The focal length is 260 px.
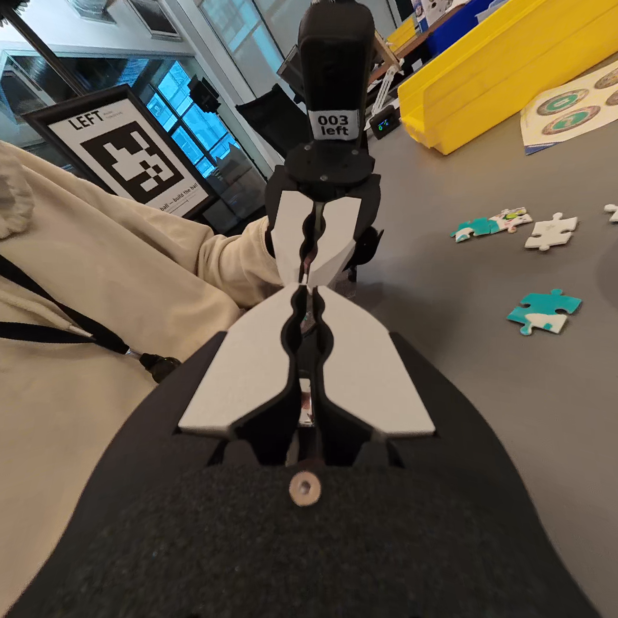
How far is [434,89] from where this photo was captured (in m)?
0.355

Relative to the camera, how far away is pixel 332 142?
22.4 cm

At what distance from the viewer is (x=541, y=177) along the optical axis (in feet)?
0.839

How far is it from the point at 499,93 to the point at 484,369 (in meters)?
0.413

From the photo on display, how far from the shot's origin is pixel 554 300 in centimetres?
16.7

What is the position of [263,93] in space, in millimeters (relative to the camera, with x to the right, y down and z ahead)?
(-799, -3753, 4515)

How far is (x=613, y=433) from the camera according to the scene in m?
0.117

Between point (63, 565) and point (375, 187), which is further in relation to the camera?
point (375, 187)

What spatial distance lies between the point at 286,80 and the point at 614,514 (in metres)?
2.135

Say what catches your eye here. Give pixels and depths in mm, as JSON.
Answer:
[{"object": "yellow bin", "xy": [501, 73], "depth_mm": 341}]

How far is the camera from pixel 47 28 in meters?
2.191

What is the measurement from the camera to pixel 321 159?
21.6cm

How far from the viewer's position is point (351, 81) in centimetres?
17.2

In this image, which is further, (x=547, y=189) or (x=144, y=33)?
(x=144, y=33)

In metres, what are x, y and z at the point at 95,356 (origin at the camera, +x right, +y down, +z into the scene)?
(-0.224, 0.049, 0.272)

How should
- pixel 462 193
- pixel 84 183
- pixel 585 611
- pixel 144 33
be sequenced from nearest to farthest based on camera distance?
pixel 585 611, pixel 462 193, pixel 84 183, pixel 144 33

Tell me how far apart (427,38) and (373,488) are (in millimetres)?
1883

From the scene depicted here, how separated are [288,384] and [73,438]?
0.888ft
